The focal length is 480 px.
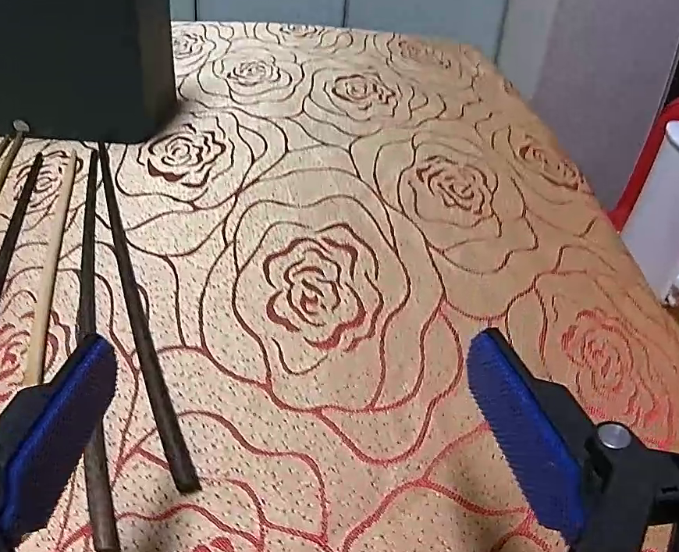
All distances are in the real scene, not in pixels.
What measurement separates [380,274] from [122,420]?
0.134m

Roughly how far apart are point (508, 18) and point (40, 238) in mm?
1086

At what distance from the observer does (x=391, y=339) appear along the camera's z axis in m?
0.204

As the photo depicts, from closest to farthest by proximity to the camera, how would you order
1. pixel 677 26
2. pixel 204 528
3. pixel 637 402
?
pixel 204 528, pixel 637 402, pixel 677 26

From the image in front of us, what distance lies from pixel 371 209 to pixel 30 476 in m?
0.228

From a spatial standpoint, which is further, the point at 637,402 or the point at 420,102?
the point at 420,102

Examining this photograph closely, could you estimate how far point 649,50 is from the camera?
73.6cm

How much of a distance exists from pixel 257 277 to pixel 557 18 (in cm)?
81.6

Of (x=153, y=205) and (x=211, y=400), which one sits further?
(x=153, y=205)

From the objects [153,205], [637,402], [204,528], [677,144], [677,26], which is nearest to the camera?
[204,528]

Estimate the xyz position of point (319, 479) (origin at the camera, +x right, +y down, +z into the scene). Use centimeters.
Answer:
(-0.5, 7.1, 15.6)

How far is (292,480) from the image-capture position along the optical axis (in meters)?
0.155

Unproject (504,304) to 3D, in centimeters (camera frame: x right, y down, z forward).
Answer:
(8.0, 1.5, 22.4)

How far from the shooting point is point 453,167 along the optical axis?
0.309 m

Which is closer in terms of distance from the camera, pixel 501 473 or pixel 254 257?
pixel 501 473

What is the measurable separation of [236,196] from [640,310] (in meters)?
0.237

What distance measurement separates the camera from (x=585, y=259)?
0.831 feet

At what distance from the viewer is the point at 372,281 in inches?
8.95

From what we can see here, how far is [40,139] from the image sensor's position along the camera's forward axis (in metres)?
0.292

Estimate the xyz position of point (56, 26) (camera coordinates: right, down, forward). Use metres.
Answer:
(-0.175, -0.151, 0.230)

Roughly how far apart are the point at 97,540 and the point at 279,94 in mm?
337

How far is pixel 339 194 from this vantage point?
0.899ft

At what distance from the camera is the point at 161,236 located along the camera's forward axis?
23.3cm
